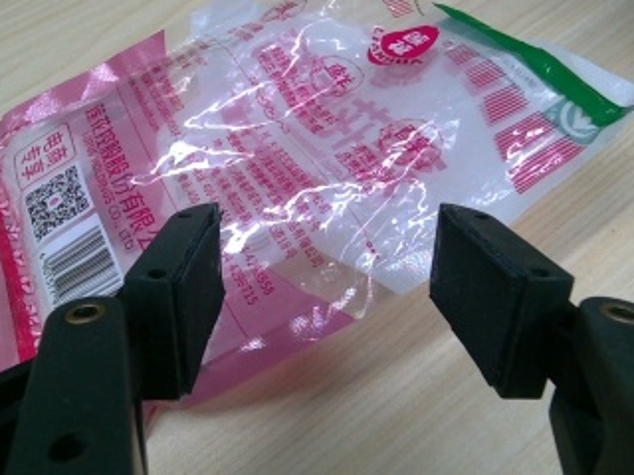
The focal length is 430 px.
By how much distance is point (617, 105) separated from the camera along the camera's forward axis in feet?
0.491

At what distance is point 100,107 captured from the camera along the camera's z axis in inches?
6.41

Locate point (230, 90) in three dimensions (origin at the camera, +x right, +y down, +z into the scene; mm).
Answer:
(-32, -54, 157)

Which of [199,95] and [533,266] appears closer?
[533,266]

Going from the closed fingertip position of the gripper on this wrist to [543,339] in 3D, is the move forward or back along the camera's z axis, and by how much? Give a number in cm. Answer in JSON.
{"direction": "back", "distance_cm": 3.7}

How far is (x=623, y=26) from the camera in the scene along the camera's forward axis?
20.2cm

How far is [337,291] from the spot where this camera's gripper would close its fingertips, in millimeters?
11

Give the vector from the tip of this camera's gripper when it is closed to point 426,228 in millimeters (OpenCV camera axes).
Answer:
(28, -10, 17)

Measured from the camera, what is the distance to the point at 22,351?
0.130 metres

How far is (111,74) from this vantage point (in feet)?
0.609

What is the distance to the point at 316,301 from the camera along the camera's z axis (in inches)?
4.74

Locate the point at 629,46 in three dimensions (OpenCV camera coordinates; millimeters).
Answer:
(139, -85, 196)

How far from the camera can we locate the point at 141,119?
0.154m

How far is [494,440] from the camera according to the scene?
125mm

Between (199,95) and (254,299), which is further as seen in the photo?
(199,95)

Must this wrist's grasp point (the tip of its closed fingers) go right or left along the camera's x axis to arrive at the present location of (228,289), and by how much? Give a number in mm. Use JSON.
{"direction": "left", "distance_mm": 30}

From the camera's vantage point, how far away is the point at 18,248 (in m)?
0.146

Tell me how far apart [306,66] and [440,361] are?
0.377 feet

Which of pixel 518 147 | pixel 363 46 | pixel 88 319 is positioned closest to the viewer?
pixel 88 319

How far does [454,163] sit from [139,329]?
0.356 ft

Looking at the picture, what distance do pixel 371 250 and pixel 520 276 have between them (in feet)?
0.184

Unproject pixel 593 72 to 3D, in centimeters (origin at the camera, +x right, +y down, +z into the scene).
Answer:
(10.3, -6.2, 16.3)

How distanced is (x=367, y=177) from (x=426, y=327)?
2.07 inches

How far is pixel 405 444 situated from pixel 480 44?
0.466 ft

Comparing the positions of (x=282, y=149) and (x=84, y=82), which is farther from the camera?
(x=84, y=82)

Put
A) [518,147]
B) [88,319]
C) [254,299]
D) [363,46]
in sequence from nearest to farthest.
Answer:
1. [88,319]
2. [254,299]
3. [518,147]
4. [363,46]
